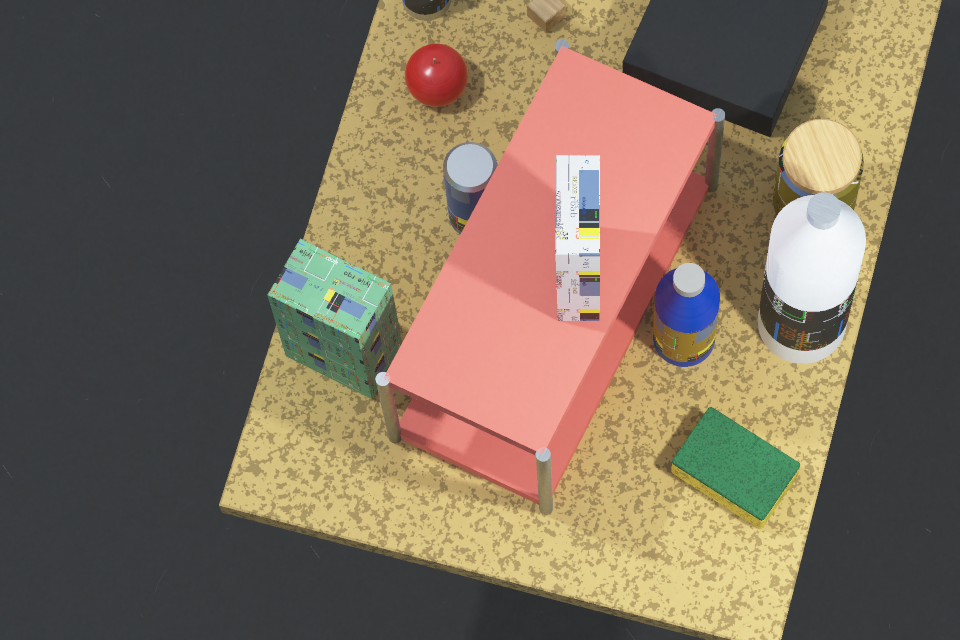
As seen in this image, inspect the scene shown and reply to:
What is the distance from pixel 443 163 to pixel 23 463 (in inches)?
38.75

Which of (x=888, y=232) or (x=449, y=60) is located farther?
(x=888, y=232)

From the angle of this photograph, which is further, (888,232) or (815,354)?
(888,232)

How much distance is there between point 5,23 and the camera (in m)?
3.895

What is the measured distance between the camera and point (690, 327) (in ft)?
9.446

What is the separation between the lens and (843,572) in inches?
142.33

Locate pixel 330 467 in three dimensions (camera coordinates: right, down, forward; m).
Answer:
(-0.147, 0.145, 2.970)

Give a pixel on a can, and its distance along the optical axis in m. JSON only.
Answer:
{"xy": [466, 180], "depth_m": 2.922}

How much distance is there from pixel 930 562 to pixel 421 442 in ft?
2.968

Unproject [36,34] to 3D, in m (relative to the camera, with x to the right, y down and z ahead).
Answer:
(-0.573, -0.369, 3.889)

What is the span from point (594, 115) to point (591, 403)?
11.39 inches

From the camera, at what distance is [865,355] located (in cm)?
370.4

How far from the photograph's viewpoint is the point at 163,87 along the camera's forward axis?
3858mm

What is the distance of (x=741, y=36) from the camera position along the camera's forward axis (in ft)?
10.017

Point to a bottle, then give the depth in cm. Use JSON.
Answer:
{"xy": [810, 278], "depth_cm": 276.6}

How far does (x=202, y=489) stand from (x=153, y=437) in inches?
3.61

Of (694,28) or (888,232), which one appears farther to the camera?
(888,232)

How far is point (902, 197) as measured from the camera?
3.771m

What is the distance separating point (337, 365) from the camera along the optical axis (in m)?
2.941
